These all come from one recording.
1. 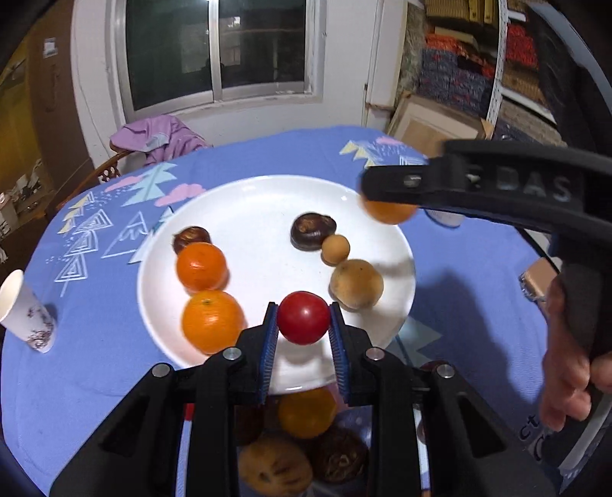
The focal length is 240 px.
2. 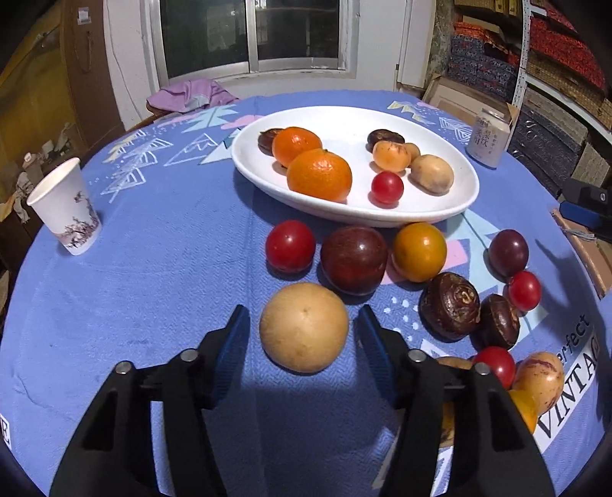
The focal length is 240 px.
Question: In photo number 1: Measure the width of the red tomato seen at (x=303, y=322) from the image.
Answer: That'd be about 2.7 cm.

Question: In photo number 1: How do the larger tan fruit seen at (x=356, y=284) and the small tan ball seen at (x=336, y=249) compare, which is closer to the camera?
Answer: The larger tan fruit is nearer the lens.

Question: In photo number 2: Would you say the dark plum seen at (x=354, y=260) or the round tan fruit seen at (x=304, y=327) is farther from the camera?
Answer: The dark plum is farther.

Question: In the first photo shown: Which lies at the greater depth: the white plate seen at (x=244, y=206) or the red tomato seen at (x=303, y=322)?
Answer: That would be the white plate.

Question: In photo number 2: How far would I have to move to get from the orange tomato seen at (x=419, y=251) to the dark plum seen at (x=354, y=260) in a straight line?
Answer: About 4.1 cm.

